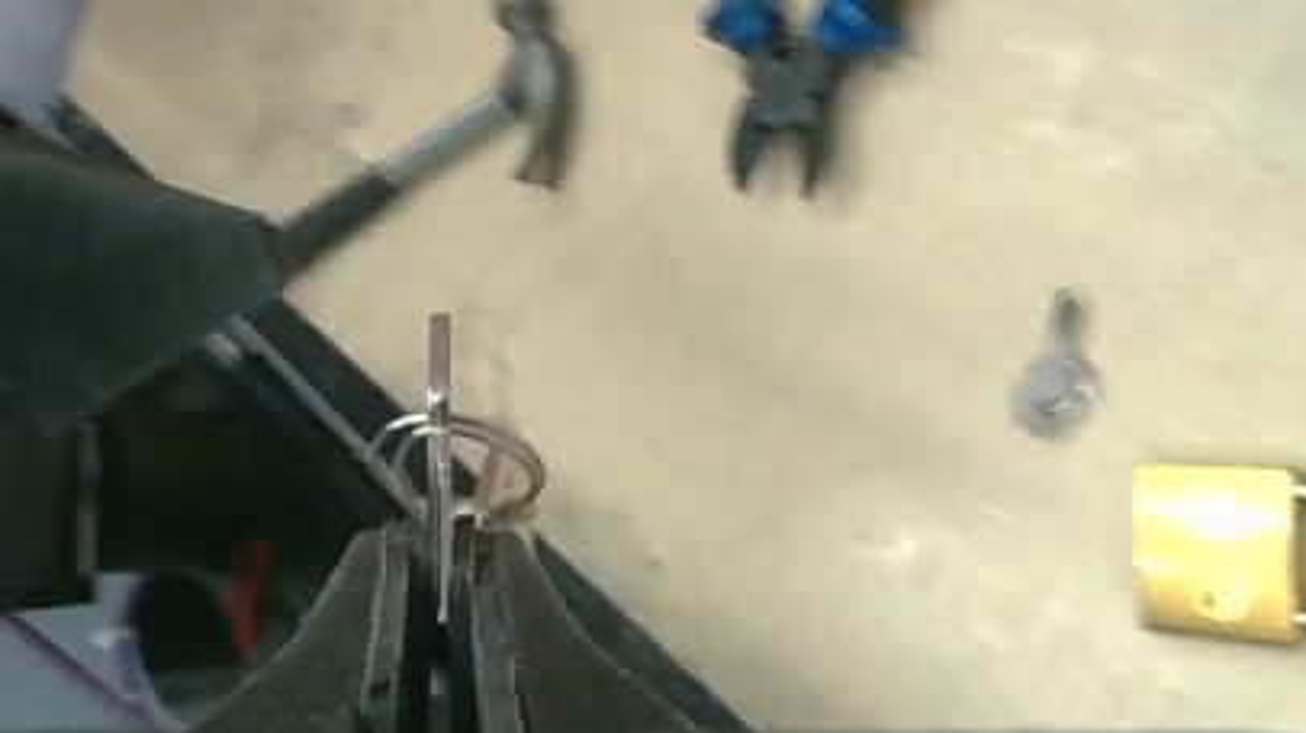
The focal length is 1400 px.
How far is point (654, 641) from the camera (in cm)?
41.3
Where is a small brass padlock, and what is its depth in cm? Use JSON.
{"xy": [1207, 512], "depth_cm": 29.5}
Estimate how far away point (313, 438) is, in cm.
52.8
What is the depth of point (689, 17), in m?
0.421
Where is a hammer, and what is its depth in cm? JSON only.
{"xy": [525, 98], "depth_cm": 45.1}
